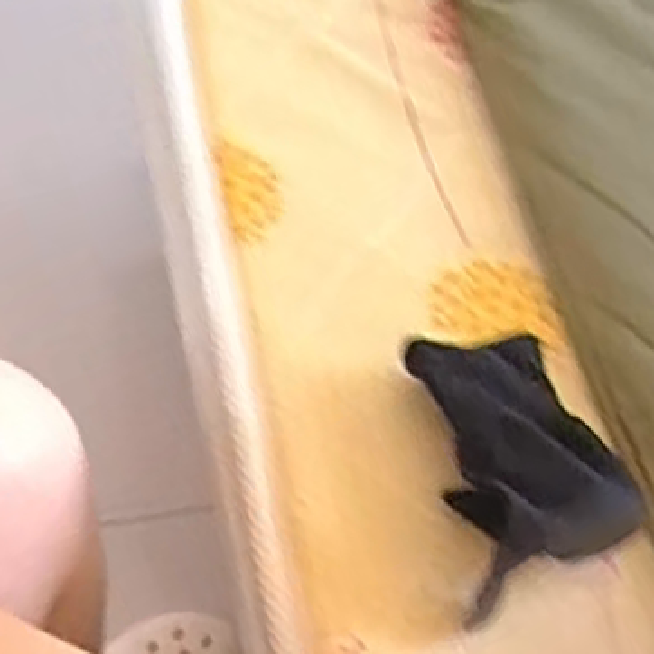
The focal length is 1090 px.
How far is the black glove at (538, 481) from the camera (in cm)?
47.6
